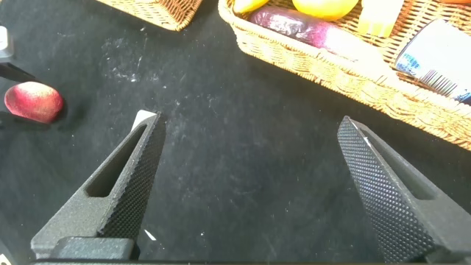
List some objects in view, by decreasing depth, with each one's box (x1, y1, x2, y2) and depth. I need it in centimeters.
- red peach: [4, 82, 63, 123], 38.4 cm
- purple eggplant: [250, 6, 385, 64], 24.2 cm
- wicker basket: [219, 0, 471, 150], 20.2 cm
- white can: [395, 19, 471, 102], 19.5 cm

